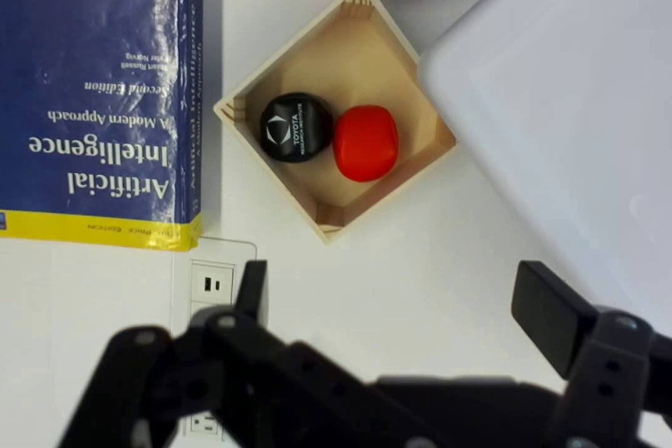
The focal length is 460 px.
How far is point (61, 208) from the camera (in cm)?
35.6
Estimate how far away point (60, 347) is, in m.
0.441
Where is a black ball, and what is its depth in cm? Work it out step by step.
Pixel: (295, 127)
Endpoints: (260, 128), (332, 128)
Apparent span = 332 − 260 = 72 px
Physical span ≈ 5.1 cm
Distance from the camera = focal length × physical span ÷ apparent span = 460 × 5.1 ÷ 72 = 32.6 cm
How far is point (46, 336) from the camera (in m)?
0.439
